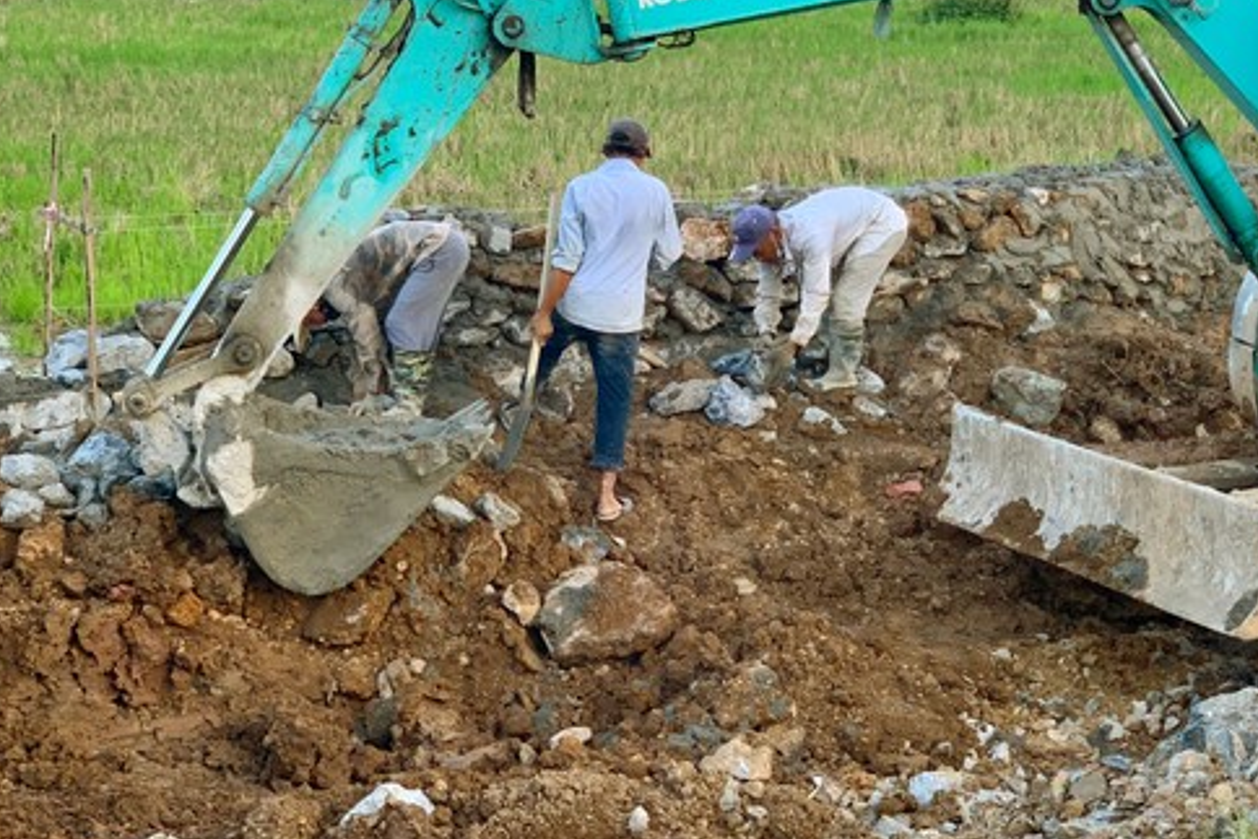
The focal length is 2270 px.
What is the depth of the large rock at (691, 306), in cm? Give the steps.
Endpoints: (673, 287), (715, 328)
Physical span ≈ 28.4 cm
Span in the image = √((715 - 673)² + (328 - 287)²) = 59 px
Distance from the camera = focal length · physical span / span in the image = 2270 · 28.4 / 59 = 1092.7 cm
